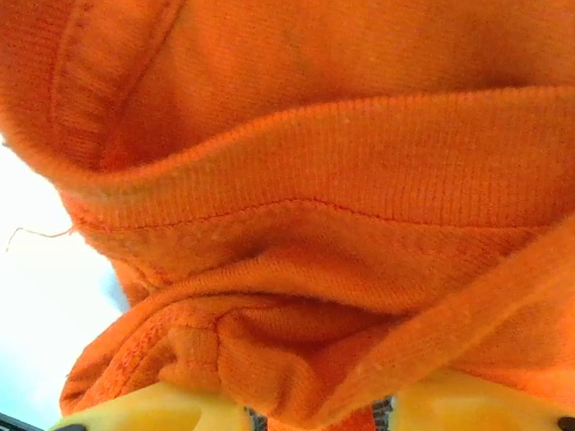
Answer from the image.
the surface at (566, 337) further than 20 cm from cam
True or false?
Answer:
False
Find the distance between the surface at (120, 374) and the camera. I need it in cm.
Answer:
Around 8.0 cm.
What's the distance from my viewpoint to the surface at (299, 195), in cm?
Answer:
The depth is 7.3 cm.
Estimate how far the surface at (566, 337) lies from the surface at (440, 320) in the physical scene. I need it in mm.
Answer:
About 25 mm apart.
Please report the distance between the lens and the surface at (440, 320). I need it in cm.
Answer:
6.8 cm or so.
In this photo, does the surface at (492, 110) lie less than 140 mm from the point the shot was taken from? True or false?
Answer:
True
